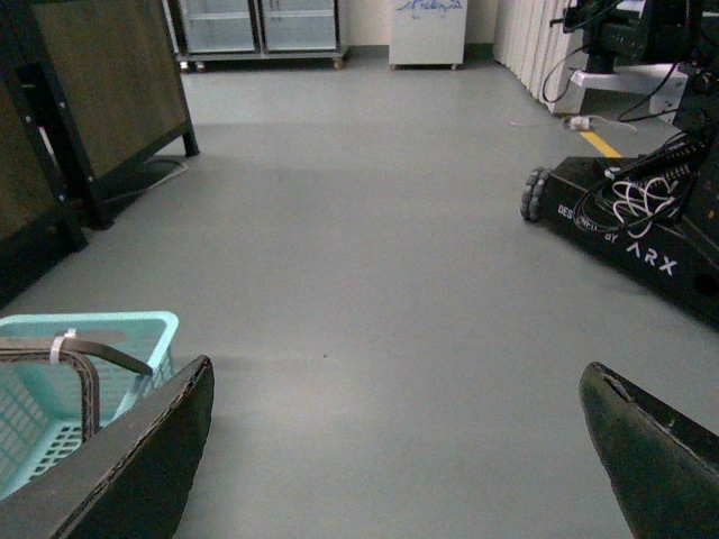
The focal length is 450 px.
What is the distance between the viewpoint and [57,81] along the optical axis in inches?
45.39

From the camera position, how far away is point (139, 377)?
1.918ft

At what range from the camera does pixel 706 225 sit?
831mm

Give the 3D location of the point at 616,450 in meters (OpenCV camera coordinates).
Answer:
(0.050, 0.035, 0.087)

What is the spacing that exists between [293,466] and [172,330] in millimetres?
272

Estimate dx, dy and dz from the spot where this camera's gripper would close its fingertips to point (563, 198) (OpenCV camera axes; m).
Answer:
(0.510, -0.218, 1.031)

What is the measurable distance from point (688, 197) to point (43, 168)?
1490 millimetres

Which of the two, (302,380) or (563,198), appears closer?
(302,380)

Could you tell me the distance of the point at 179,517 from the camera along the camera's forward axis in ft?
0.283

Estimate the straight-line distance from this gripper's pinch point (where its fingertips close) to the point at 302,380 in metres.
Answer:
0.730

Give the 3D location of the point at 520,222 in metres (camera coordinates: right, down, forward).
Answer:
(0.466, -0.151, 1.292)

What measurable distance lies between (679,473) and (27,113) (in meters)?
1.392

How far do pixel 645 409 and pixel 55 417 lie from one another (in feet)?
2.814

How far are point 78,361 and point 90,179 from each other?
0.989 metres

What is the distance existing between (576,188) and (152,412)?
118.1 cm

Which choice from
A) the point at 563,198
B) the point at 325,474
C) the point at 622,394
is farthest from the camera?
the point at 563,198

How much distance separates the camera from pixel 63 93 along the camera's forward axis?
1172 millimetres

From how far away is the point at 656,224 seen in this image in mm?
905

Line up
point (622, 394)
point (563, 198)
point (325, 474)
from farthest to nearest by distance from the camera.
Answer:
1. point (563, 198)
2. point (325, 474)
3. point (622, 394)

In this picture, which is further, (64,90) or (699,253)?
(64,90)

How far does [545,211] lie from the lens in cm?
119.8

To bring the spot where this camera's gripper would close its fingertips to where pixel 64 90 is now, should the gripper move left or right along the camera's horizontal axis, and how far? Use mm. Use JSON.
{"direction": "left", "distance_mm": 791}

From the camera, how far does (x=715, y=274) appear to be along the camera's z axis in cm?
80.8

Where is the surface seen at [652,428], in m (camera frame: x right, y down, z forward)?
(0.051, 0.027, 0.078)

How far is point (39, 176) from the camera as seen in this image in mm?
1128

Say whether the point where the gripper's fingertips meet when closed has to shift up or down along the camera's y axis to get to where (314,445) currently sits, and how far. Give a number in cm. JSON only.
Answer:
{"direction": "down", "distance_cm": 24.6}
